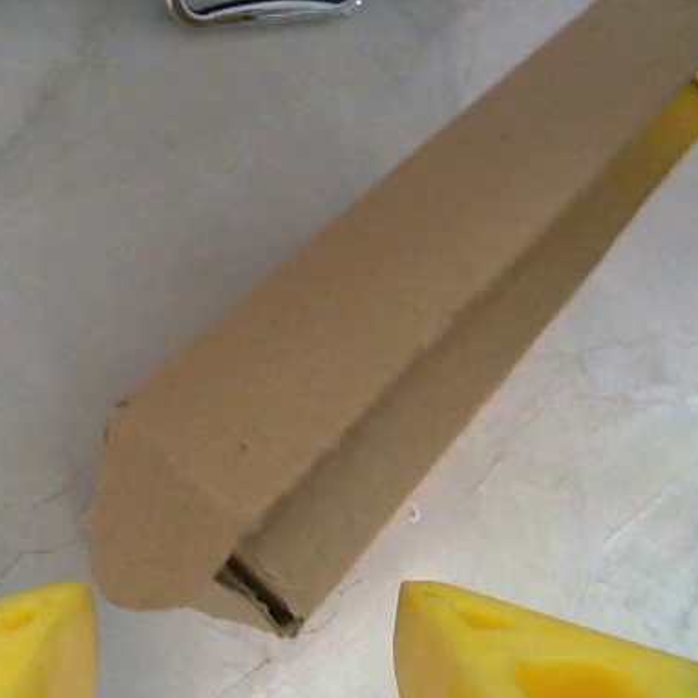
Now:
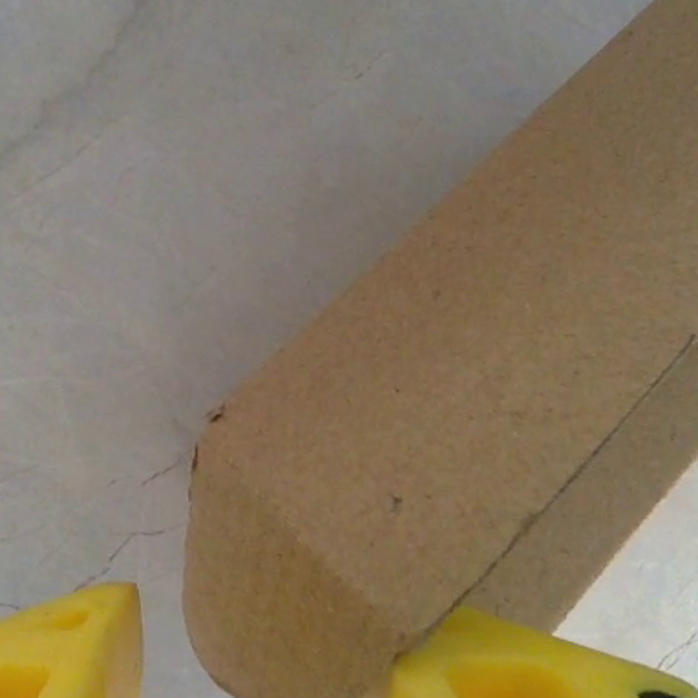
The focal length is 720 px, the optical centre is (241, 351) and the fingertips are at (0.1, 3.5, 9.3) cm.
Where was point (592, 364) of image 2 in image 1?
[364, 365]
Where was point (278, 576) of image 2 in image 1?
[164, 504]
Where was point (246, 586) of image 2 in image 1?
[139, 519]
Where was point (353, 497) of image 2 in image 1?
[216, 447]
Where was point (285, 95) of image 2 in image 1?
[166, 183]
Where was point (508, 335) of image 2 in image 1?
[317, 349]
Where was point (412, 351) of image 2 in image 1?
[256, 359]
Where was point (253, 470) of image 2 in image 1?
[148, 435]
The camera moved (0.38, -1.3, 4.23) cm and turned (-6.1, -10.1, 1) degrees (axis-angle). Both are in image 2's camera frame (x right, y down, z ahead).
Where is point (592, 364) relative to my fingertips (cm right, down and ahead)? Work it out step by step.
Match in image 1: (364, 365)
Lens distortion: small
Corrected for the turn = (364, 365) rotated by (6.1, 10.1, -1) degrees = (501, 283)
Disparity in x = 501 - 592 = -91 px
Pixels from centre = 501 - 241 = 260 px
Depth = (focal length * move right - pixels from centre * move ahead) / disparity = (720 * 0.38 - 260 * 4.23) / (-91) = (273.6 - 1099.8) / (-91) = -826.2 / (-91) = 9.1 cm
Right of the camera = (x - centre x) * depth / focal length = (592 - 241) * 9.1 / 720 = 4.4 cm
Down from the camera = (y - centre y) * depth / focal length = (364 - 351) * 9.1 / 720 = 0.2 cm
Offset = (right, down, depth) - fingertips = (4.4, 0.2, 9.1) - (0.1, 3.5, 9.3) = (4.3, -3.3, -0.2) cm
Between the fingers? no
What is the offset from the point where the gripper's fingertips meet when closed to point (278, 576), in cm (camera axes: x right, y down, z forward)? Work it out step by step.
Match in image 1: (164, 504)
Lens distortion: small
Corrected for the turn = (164, 504) rotated by (6.1, 10.1, -1) degrees = (294, 425)
Disparity in y = 425 - 576 = -151 px
Pixels from centre = 425 - 351 = 74 px
Depth = (focal length * move down - pixels from centre * move ahead) / disparity = (720 * (-1.3) - 74 * 4.23) / (-151) = (-936 - 313.02) / (-151) = -1249.02 / (-151) = 8.3 cm
Right of the camera = (x - centre x) * depth / focal length = (278 - 241) * 8.3 / 720 = 0.4 cm
Down from the camera = (y - centre y) * depth / focal length = (576 - 351) * 8.3 / 720 = 2.6 cm
Offset = (right, down, depth) - fingertips = (0.4, 2.6, 8.3) - (0.1, 3.5, 9.3) = (0.3, -0.9, -1.0) cm
Between the fingers? maybe
